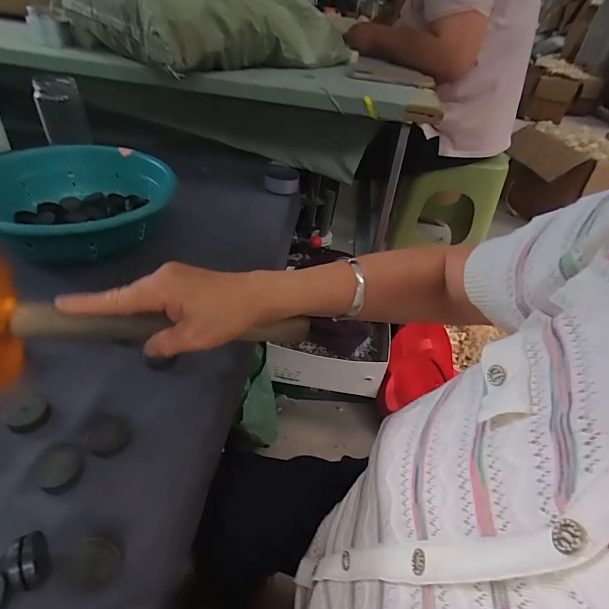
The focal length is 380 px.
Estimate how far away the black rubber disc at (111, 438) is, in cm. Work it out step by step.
Edge pixels: (86, 435), (131, 435)
Real size ≈ 4.1 cm
Apparent size = 131 − 86 = 45 px
Distance = focal length × real size / apparent size = 380 × 4.1 / 45 = 34.6 cm
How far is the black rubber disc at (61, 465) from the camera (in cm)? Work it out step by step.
Edge pixels: (34, 468), (83, 468)
Real size ≈ 4.1 cm
Apparent size = 83 − 34 = 49 px
Distance = focal length × real size / apparent size = 380 × 4.1 / 49 = 31.8 cm
